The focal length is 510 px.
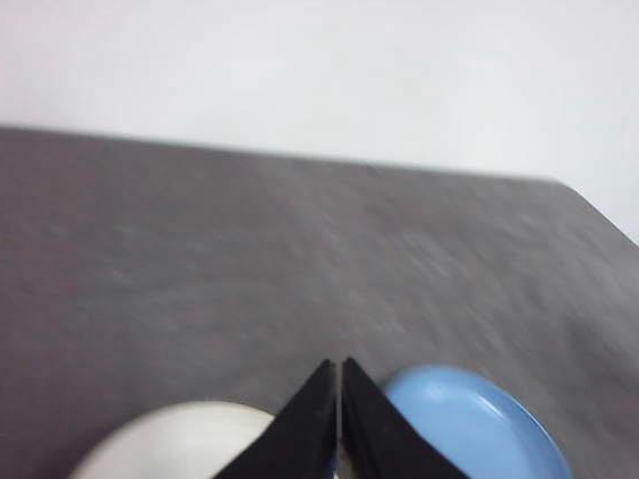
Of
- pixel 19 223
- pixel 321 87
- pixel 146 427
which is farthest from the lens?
pixel 321 87

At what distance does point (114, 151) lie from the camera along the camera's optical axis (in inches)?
27.26

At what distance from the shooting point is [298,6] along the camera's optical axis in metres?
0.679

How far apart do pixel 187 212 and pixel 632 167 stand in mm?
1087

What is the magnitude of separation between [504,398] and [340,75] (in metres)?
0.504

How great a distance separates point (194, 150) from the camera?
29.98 inches

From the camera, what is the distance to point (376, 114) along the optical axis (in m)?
0.850

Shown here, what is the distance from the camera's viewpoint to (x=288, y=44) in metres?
0.712

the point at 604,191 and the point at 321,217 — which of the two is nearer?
the point at 321,217

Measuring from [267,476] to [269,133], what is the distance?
75.6 cm

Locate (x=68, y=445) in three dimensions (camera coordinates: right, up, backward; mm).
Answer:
(-184, -152, -384)

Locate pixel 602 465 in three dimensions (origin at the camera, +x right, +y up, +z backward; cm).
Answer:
(30.4, -24.4, -54.0)

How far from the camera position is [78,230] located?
556 millimetres

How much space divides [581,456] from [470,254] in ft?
1.089

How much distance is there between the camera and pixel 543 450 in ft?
1.655

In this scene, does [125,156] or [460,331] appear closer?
[460,331]

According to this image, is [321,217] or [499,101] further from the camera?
[499,101]

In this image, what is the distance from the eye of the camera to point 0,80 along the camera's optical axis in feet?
2.027

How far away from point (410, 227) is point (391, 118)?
0.650 ft

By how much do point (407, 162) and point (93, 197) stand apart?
552mm

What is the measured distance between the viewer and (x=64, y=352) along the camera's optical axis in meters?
0.439

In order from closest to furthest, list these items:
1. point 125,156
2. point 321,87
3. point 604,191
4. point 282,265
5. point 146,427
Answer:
point 146,427 < point 282,265 < point 125,156 < point 321,87 < point 604,191

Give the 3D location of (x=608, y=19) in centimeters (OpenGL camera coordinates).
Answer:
(50.4, 38.3, -88.9)
